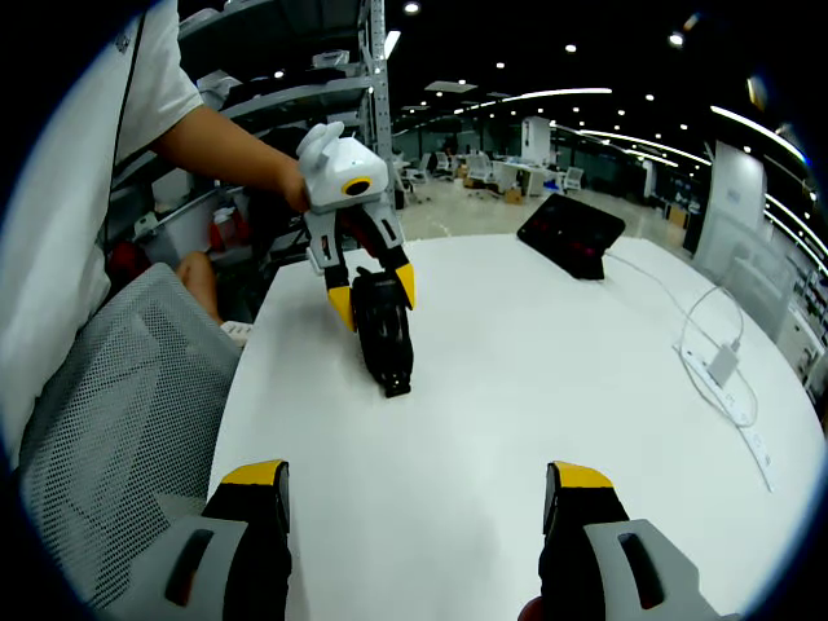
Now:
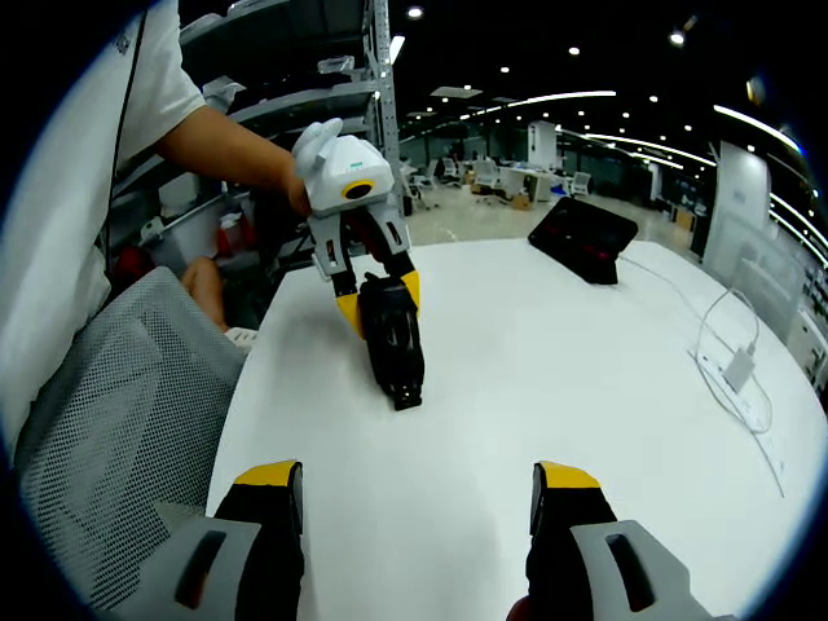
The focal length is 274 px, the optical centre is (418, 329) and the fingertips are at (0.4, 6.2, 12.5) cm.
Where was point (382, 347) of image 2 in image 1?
[373, 338]
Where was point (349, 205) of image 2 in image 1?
[348, 202]
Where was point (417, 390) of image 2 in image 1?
[406, 378]
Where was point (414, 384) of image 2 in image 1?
[404, 373]
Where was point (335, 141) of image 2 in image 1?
[337, 142]
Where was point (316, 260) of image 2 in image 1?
[311, 255]
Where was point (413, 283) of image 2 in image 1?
[407, 277]
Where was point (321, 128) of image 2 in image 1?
[325, 130]
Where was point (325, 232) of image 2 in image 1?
[320, 227]
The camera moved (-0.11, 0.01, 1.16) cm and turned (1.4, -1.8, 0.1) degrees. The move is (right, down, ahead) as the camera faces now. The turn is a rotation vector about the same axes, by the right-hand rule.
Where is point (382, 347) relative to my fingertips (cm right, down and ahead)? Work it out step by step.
Same point in image 1: (373, 338)
Lens distortion: small
Without the rotation = (373, 338) rotated by (-1.4, 1.8, -0.1) degrees = (382, 345)
Parallax in y = 345 - 347 = -2 px, too small to triangulate
Estimated depth ~ 22.1 cm
Right of the camera = (x - centre x) * depth / focal length = (382 - 418) * 22.1 / 274 = -2.9 cm
Down from the camera = (y - centre y) * depth / focal length = (347 - 329) * 22.1 / 274 = 1.5 cm
Offset = (right, down, depth) - fingertips = (-2.9, 1.5, 22.1) - (0.4, 6.2, 12.5) = (-3.3, -4.7, 9.6) cm
Would the fingertips close on that exact spot? no
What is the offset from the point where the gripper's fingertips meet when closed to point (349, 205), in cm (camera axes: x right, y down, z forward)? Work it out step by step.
Same point in image 1: (348, 202)
Lens distortion: small
Without the rotation = (348, 202) rotated by (-1.4, 1.8, -0.1) degrees = (358, 211)
Parallax in x = 358 - 349 = 9 px, too small to triangulate
Estimated depth ~ 22.4 cm
Right of the camera ~ -6.2 cm
Down from the camera ~ -11.3 cm
Offset = (right, down, depth) - fingertips = (-6.2, -11.3, 22.4) - (0.4, 6.2, 12.5) = (-6.6, -17.5, 9.9) cm
Would the fingertips close on that exact spot? no
